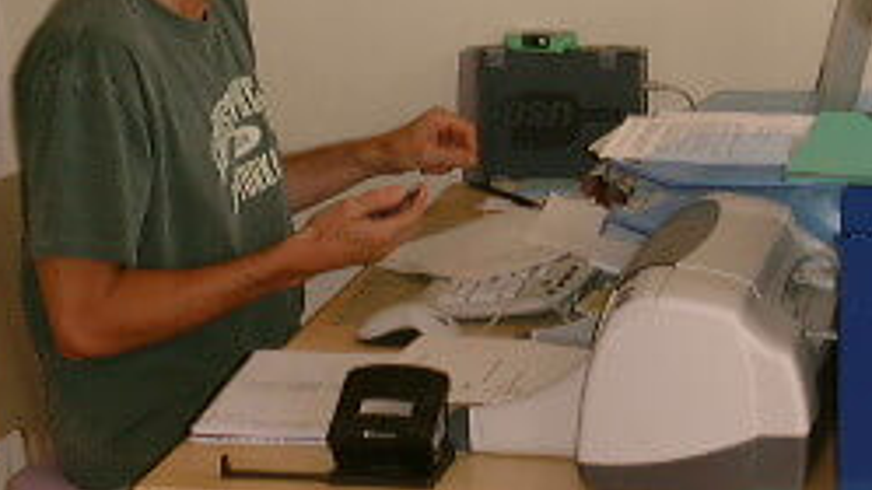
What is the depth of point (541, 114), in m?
3.213
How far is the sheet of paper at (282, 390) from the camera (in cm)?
239.3
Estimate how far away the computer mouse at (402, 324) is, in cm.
259.6
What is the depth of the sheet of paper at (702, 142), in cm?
252.6
